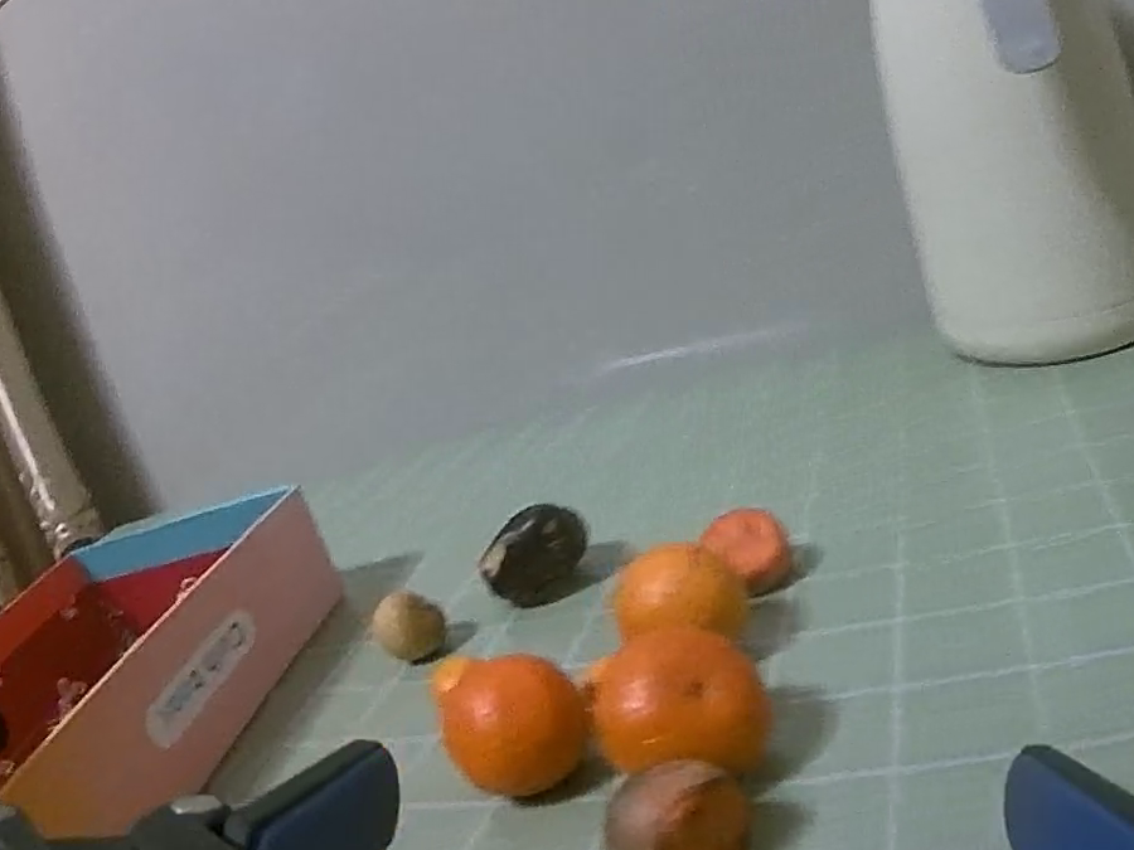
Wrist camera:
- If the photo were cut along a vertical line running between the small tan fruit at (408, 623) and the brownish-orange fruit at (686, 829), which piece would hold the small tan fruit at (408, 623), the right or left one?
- Left.
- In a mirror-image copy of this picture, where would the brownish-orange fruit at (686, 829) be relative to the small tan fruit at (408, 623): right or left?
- Left.
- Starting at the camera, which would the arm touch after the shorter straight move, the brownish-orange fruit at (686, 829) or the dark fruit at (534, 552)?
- The brownish-orange fruit.
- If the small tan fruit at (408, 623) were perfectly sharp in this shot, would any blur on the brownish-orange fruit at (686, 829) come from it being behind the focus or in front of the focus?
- In front of the focus.
